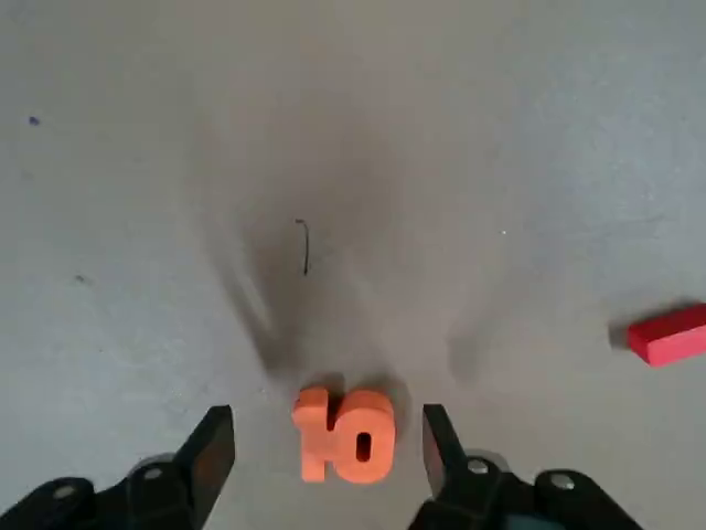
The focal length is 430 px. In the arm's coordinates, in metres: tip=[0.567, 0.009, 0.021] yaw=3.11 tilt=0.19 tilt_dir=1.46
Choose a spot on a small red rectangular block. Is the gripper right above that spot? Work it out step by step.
Small red rectangular block: at (665, 339)
Going straight down, the gripper lands at: (332, 401)
Error right in the picture ≈ 0.120 m
Error up in the picture ≈ 0.028 m
Picture right, in the arm's axes = (cos(yaw), sin(yaw)) = (cos(3.11), sin(3.11)) = (-1.000, 0.032)
Picture up, in the arm's axes = (-sin(yaw), cos(yaw)) = (-0.032, -1.000)
Move = error right × picture right + error up × picture up = 0.120 × (-1.000, 0.032) + 0.028 × (-0.032, -1.000) = (-0.121, -0.024) m
Target = tip + move = (0.567, 0.009) + (-0.121, -0.024) = (0.446, -0.015) m
Distance to move = √((-0.121)² + (-0.024)²) = 0.123 m
Lined up (within 0.02 m)? 0.123 ≥ 0.02, so no
